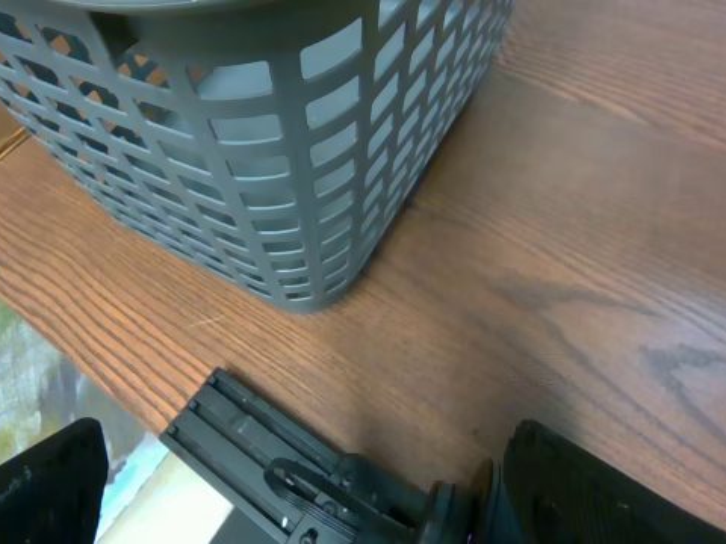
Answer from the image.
1. For the basket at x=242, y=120, what's the left/right correction for the gripper? Report lengths in mm. Format: JSON Use signs: + is right.
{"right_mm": -21}
2. What's the tool-frame vertical offset between the gripper's line and the basket? Report lengths in mm. Format: JSON Positive means up.
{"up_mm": 43}
3. Give the along-axis distance from the fingertip plane to the basket. Report lengths in mm. Format: JSON
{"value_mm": 119}
